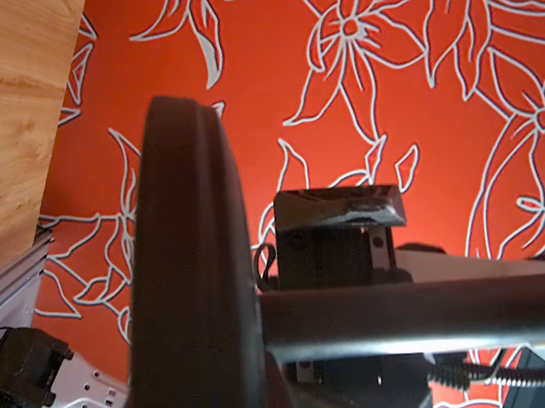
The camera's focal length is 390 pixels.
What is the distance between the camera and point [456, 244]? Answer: 32.0 inches
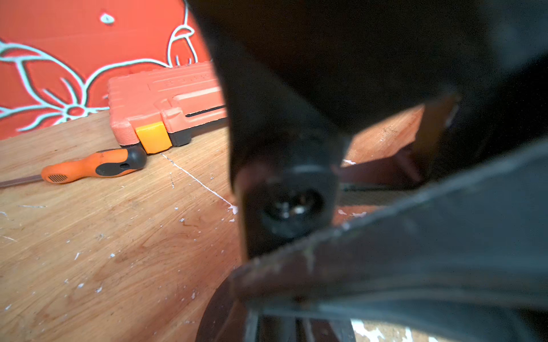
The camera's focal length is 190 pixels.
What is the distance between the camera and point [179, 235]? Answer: 7.8 inches
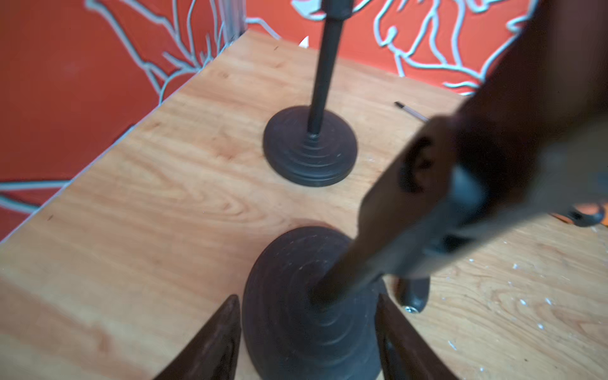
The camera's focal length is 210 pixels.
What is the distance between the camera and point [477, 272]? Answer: 7.9 inches
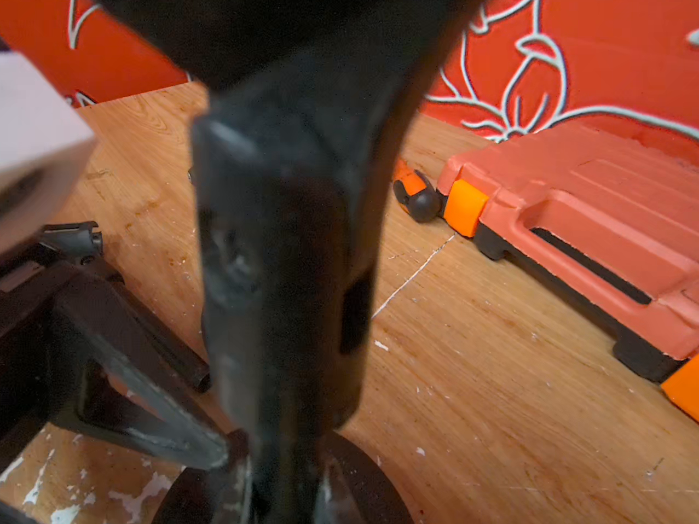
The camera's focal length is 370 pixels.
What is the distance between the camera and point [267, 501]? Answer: 2.7 inches
